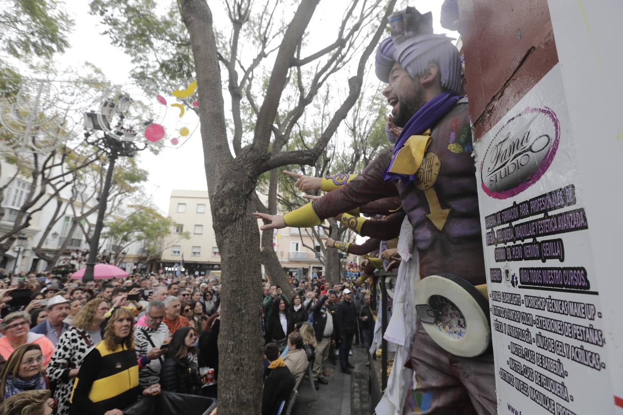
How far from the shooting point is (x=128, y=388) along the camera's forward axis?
337cm

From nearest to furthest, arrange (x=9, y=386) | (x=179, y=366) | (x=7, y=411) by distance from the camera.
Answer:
(x=7, y=411) < (x=9, y=386) < (x=179, y=366)

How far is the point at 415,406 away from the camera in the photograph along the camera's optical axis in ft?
5.20

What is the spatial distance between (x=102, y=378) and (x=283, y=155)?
107 inches

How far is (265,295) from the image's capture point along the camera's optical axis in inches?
370

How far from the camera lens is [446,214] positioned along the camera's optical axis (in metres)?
1.51

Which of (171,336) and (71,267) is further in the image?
(71,267)

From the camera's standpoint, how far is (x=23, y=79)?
774 centimetres

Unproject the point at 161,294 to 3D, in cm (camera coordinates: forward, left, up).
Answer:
(581, 258, -150)

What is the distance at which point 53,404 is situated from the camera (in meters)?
3.11

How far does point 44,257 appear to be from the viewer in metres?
16.9

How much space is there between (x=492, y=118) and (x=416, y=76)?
2.86 feet

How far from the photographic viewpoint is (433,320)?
1466mm

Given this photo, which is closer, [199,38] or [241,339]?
[241,339]

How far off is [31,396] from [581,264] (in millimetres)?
3215

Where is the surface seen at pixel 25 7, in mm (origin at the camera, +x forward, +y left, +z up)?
(6887, 5842, 4091)

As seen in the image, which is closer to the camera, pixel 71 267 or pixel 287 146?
pixel 287 146

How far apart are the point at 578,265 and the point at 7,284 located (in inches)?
562

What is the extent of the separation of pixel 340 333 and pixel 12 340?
280 inches

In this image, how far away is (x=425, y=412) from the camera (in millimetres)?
1510

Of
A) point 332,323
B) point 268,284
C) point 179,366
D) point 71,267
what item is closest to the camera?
point 179,366

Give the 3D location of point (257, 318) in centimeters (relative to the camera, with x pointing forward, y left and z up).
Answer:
(286, 46, -94)

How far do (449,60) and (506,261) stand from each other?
1.26 m
